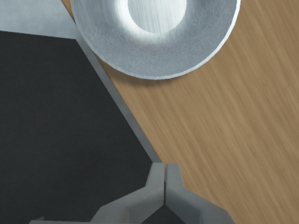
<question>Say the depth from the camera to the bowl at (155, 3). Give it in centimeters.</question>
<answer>Estimated at 28 centimeters.</answer>
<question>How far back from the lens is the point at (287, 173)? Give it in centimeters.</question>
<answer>Its depth is about 32 centimeters.</answer>
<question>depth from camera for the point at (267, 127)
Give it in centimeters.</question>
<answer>Estimated at 31 centimeters.</answer>
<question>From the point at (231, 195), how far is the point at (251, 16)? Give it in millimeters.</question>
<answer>Somewhere around 230 millimeters.</answer>
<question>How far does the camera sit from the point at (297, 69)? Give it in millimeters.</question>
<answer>It's roughly 290 millimeters from the lens.</answer>
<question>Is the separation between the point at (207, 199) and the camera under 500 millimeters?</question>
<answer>Yes</answer>
